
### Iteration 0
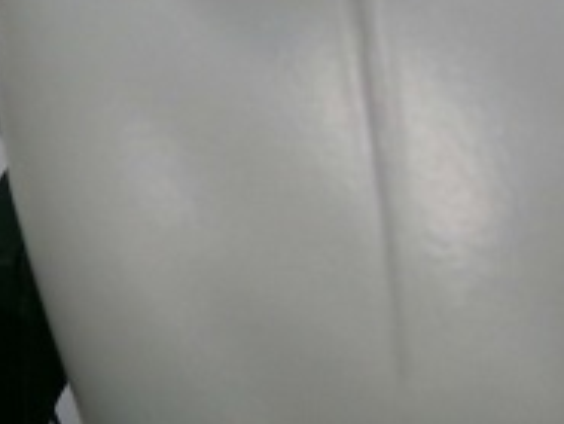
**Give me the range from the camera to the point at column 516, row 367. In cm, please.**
6.7 cm


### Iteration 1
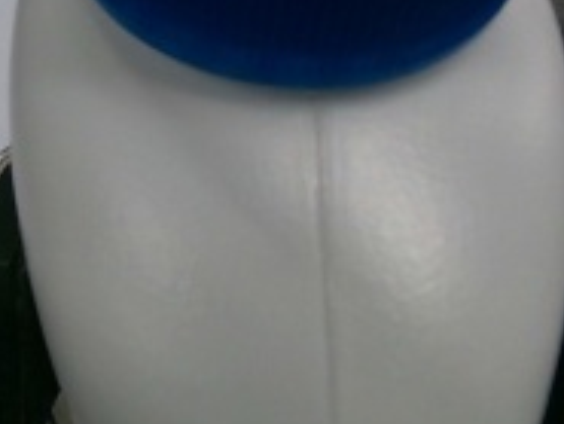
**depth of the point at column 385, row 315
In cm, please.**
6.4 cm

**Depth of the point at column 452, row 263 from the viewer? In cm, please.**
6.6 cm


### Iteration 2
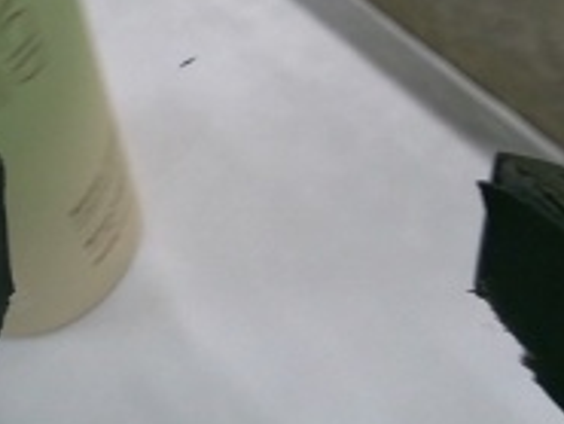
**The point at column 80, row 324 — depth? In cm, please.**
20.9 cm

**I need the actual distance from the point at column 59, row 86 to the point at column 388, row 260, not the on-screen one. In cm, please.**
13.0 cm

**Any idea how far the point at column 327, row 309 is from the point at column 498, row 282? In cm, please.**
12.3 cm


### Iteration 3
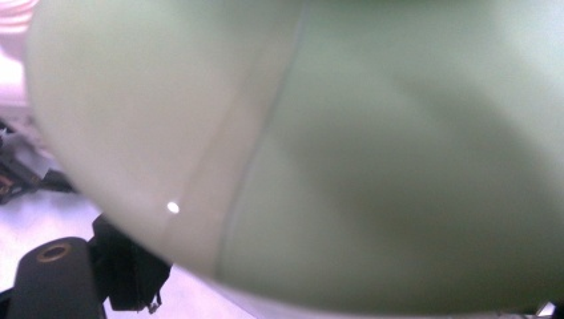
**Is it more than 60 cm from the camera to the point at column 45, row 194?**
no

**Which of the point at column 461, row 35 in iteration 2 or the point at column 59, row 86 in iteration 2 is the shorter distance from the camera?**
the point at column 59, row 86 in iteration 2

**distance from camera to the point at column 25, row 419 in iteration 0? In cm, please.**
7.7 cm

